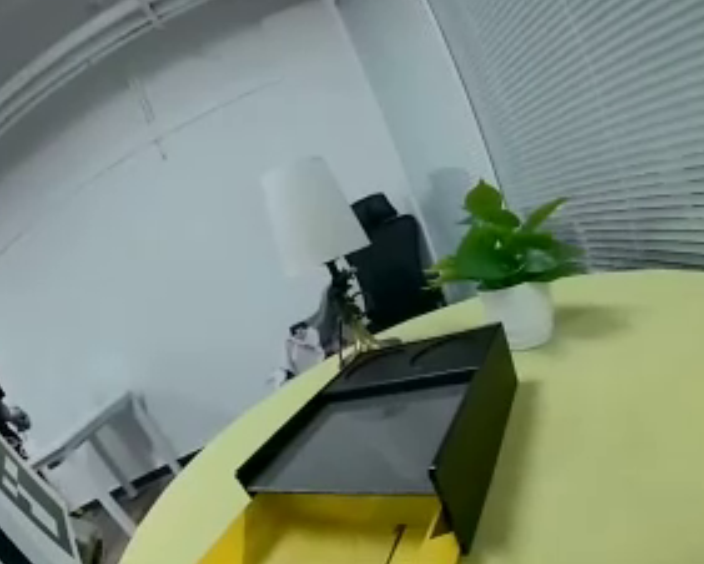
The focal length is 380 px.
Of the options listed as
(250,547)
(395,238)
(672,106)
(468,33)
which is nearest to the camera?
(250,547)

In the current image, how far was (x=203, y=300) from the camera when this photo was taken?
254.2 cm

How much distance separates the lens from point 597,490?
0.206 metres

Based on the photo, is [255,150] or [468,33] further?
[255,150]

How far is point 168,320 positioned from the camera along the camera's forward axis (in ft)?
8.336

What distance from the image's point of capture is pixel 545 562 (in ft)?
0.559

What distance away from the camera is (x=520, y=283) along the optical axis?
1.502 feet

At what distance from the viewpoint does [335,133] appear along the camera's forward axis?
2.487m

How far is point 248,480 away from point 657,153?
826mm

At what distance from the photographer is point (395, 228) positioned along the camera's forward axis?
2.386m

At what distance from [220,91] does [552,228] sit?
2.316 metres

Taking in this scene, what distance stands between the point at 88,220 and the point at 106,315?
2.179 ft

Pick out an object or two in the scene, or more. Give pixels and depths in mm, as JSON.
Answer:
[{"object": "box", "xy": [258, 555], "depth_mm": 277}, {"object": "lamp", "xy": [305, 215], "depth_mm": 622}, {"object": "plant", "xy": [508, 253], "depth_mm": 465}, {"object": "lid", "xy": [385, 427], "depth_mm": 315}]

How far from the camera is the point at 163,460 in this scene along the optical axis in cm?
256.1

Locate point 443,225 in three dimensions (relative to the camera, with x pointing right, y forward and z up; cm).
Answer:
(47.8, 202.1, 31.1)

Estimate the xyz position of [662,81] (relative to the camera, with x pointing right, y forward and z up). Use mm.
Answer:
(496, 507, 375)

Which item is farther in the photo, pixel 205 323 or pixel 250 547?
pixel 205 323

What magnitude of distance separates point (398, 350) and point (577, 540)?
0.304 meters
